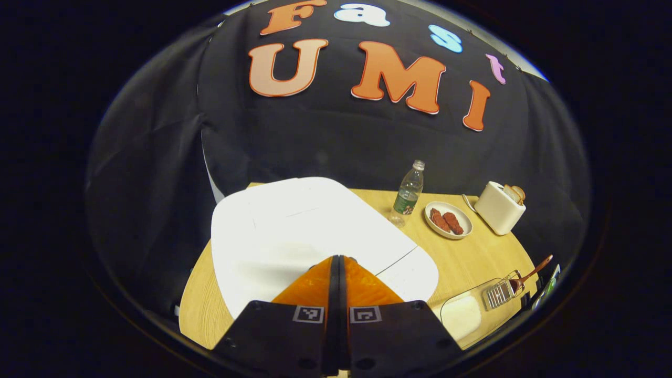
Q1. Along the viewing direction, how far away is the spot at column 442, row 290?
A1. 0.281 m.

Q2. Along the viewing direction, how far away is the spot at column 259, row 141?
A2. 0.639 m.

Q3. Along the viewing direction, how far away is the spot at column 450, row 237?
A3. 0.433 m.

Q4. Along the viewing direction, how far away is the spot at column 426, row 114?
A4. 0.530 m.

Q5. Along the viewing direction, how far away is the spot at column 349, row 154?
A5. 0.645 m.

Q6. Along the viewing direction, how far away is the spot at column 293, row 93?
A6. 0.516 m.

